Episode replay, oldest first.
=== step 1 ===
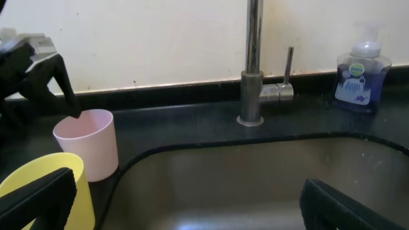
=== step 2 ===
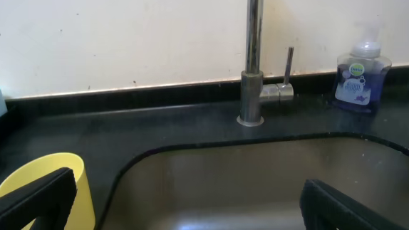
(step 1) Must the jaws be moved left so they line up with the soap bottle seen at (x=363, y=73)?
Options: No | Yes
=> No
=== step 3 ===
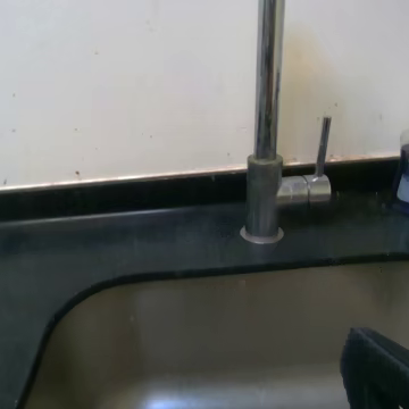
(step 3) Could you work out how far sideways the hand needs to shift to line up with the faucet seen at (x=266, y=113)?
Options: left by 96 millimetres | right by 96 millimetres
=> right by 96 millimetres
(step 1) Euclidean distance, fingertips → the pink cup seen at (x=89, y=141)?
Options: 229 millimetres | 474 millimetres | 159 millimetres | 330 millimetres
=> 229 millimetres
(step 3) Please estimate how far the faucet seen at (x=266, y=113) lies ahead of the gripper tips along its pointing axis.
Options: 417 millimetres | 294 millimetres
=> 294 millimetres
